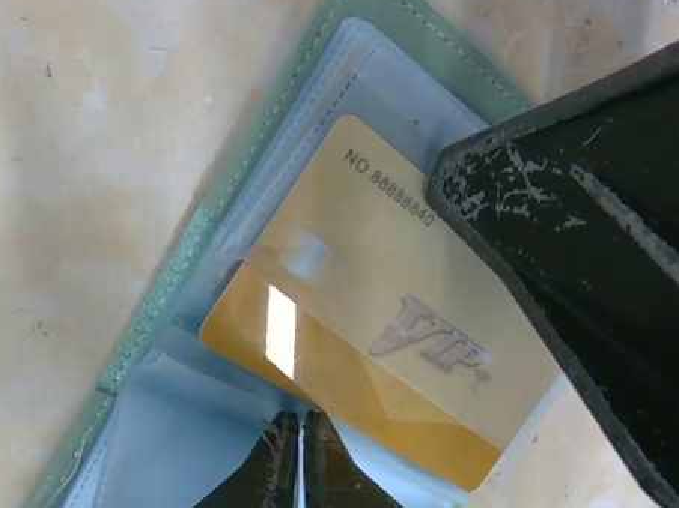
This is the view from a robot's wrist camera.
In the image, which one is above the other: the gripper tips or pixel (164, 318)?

pixel (164, 318)

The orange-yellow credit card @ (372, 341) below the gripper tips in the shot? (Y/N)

N

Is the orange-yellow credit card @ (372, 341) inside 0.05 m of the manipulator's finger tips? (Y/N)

Y

